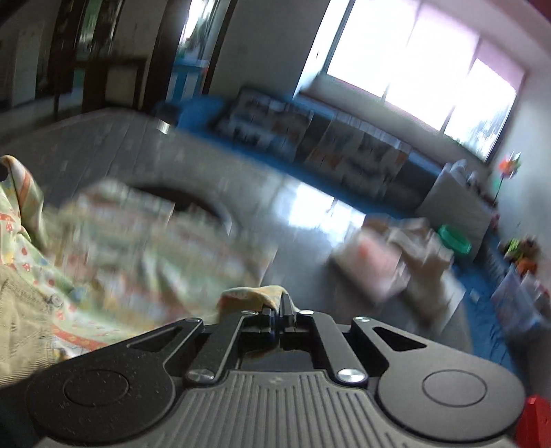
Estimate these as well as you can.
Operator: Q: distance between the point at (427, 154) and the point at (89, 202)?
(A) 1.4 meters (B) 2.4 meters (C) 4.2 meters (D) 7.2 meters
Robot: B
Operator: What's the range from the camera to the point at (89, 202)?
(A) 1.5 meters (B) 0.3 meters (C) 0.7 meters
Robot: B
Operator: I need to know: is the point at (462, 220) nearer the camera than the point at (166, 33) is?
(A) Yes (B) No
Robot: A
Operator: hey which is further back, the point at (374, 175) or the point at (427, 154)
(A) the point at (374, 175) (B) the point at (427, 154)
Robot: B
